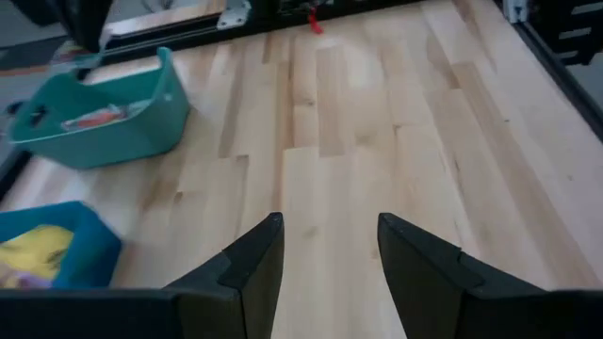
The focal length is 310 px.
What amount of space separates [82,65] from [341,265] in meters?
0.295

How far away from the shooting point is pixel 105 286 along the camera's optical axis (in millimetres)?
303

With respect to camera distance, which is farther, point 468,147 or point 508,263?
point 468,147

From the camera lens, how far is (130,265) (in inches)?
12.58

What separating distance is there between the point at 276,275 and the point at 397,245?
3.6 centimetres

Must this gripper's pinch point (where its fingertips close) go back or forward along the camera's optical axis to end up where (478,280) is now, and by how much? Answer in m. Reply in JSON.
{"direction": "back", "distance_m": 0.049}

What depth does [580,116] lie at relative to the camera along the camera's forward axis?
31.0 cm

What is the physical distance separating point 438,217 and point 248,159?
22.0 cm

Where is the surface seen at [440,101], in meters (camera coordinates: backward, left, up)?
(-0.362, -0.162, 0.085)

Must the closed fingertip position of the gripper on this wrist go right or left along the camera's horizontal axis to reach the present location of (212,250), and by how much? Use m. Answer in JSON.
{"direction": "left", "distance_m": 0.103}

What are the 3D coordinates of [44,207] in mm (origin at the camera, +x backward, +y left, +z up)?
(-301, 259, -35)

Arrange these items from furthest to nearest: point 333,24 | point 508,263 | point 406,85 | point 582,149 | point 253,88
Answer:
point 333,24, point 253,88, point 406,85, point 582,149, point 508,263

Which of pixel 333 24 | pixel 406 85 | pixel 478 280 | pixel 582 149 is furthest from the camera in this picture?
pixel 333 24

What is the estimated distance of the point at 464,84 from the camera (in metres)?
0.369

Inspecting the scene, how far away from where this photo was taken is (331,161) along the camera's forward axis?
344 mm

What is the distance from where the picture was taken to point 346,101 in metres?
0.394

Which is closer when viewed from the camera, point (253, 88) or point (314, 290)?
point (314, 290)

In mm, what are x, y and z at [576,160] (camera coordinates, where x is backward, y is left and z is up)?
(-284, -256, 11)

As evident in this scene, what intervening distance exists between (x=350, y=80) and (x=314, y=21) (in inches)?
6.59

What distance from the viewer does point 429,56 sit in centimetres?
41.2

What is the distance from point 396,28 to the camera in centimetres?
46.4

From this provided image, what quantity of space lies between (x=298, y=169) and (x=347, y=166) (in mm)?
55

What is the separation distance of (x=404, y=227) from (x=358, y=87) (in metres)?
0.342

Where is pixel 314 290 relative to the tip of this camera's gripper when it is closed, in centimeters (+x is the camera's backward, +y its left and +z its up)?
(-15.7, 0.1, -8.4)

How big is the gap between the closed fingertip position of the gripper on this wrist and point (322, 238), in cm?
18.9

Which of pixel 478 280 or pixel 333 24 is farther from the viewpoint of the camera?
pixel 333 24

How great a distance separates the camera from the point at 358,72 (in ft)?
1.384
